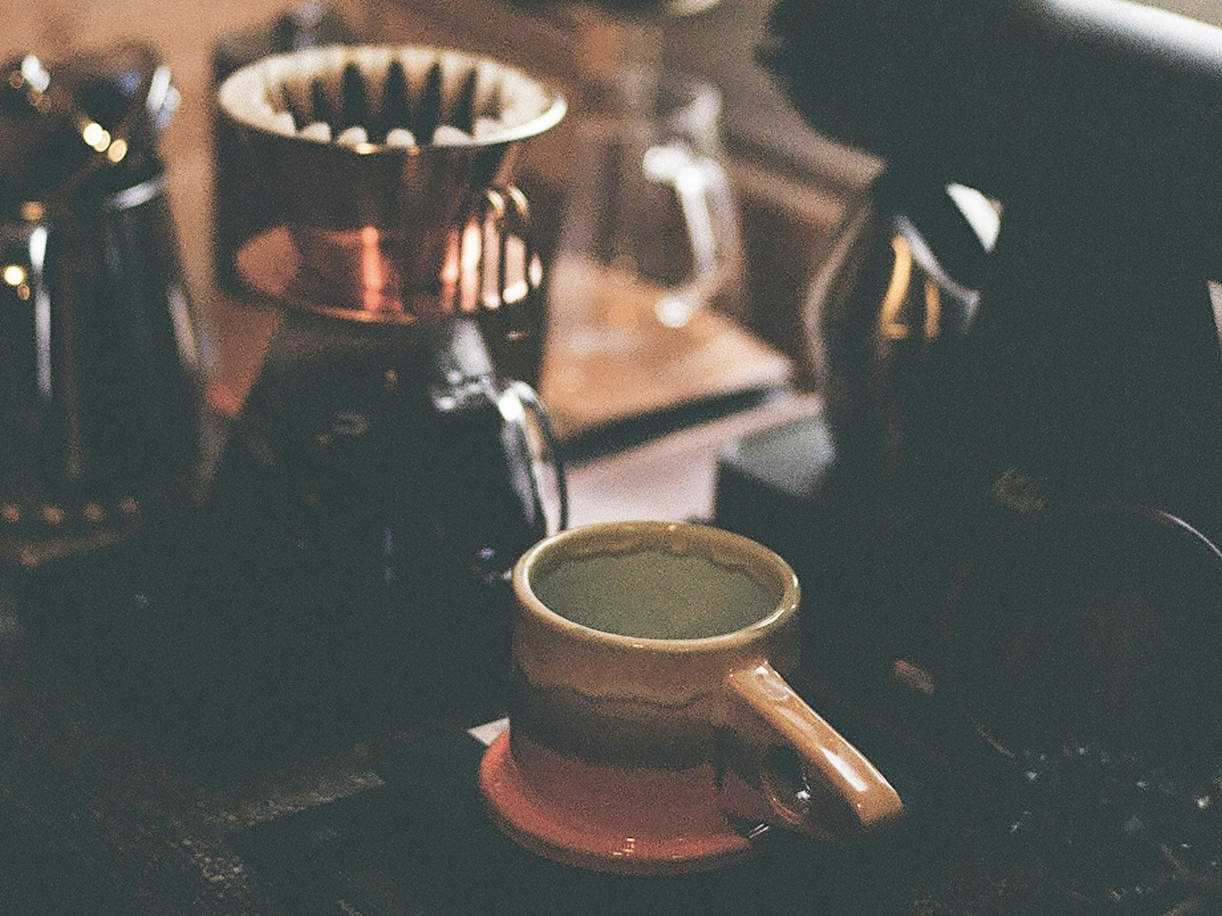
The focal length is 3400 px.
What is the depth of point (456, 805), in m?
1.153
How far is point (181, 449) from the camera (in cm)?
136.4
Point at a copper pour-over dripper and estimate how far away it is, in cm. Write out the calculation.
Location: (382, 176)
Edges: (262, 201), (561, 118)
Size in pixels = sqrt((561 - 262)^2 + (201 - 118)^2) = 310 px
True size: about 11.0 cm
Depth = focal length * true size / size in pixels = 3400 * 11.0 / 310 = 120.6 cm
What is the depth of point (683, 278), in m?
1.583
